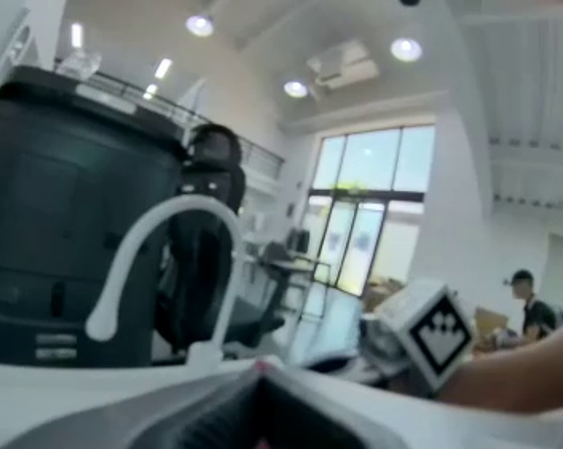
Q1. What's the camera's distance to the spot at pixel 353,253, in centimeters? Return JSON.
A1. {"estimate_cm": 546.6}

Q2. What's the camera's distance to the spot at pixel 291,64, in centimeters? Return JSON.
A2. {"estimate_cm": 547.3}

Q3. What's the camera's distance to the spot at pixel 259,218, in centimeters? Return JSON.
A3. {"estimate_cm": 650.0}

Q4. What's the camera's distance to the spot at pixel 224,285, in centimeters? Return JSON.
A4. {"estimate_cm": 80.7}

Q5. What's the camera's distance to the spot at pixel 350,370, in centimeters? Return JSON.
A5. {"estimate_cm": 18.9}

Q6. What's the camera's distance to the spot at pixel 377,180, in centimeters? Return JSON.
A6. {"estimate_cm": 547.4}

